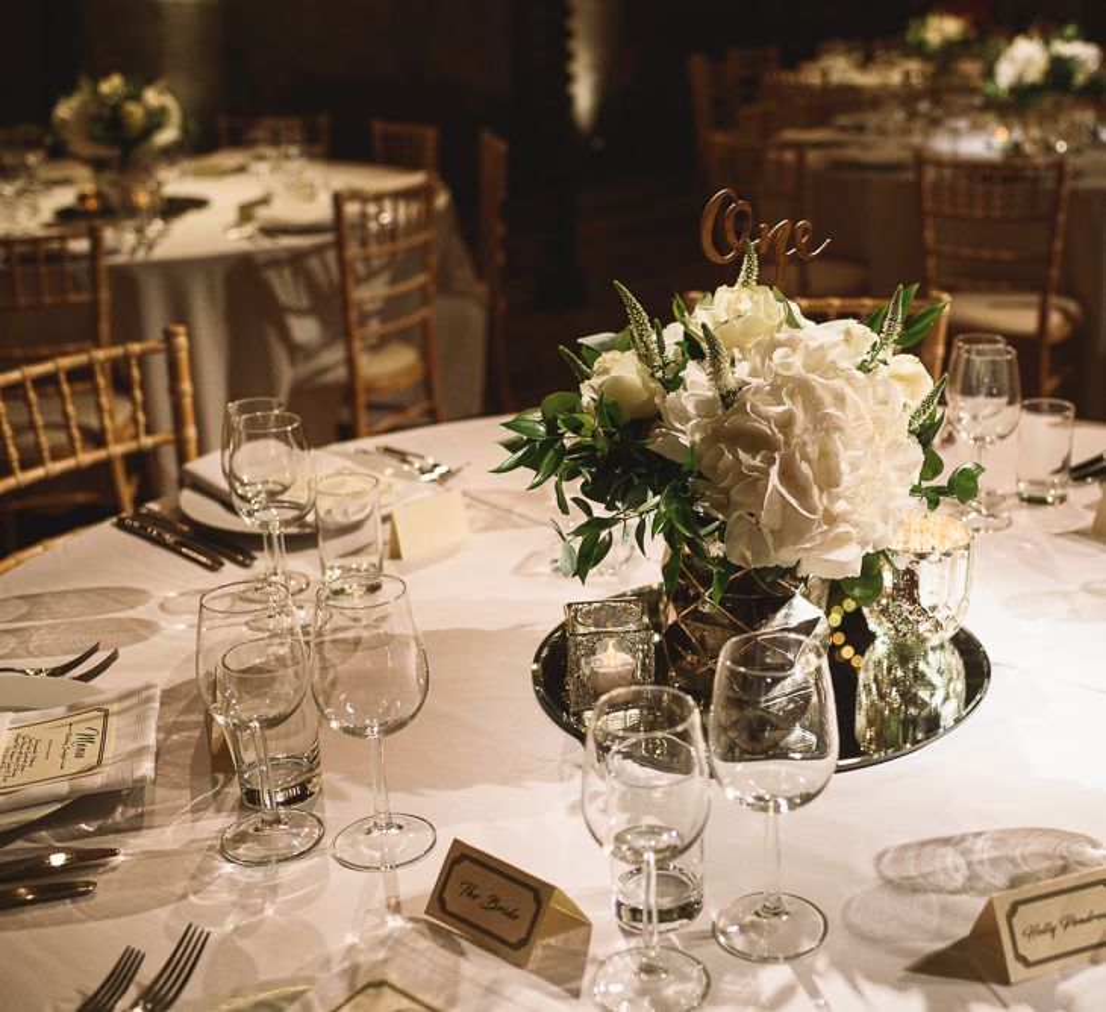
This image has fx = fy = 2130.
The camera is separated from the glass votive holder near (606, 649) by 5.1 ft.
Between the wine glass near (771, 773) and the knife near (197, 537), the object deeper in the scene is the knife.
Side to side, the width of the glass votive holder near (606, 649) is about 0.2 ft.
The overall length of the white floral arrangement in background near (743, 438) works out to 1.0 ft.
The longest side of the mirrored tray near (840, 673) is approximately 1.1 ft.
